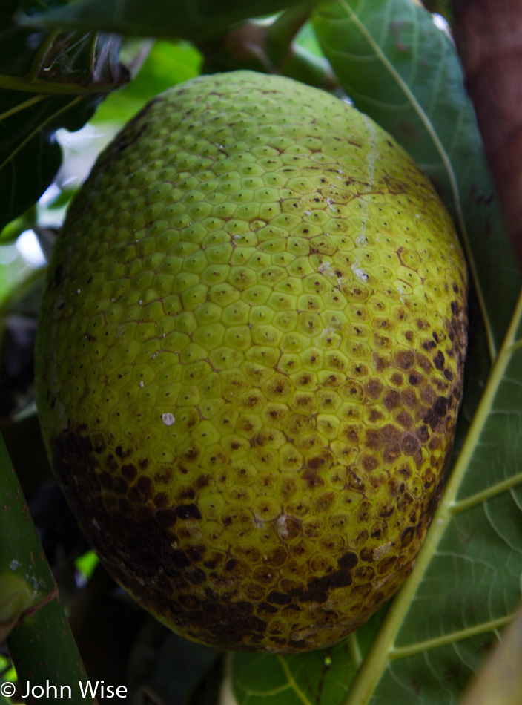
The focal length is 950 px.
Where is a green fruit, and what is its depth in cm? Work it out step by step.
Pixel: (254, 361)
Edges: (245, 71), (259, 646)
Span in pixels = sqrt((259 - 245)^2 + (646 - 71)^2) = 575 px
Actual span ≈ 19.5 cm
Depth = focal length * actual span / span in pixels = 950 * 19.5 / 575 = 32.2 cm
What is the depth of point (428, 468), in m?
0.325
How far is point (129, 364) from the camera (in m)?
0.319
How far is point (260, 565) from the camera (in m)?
0.311
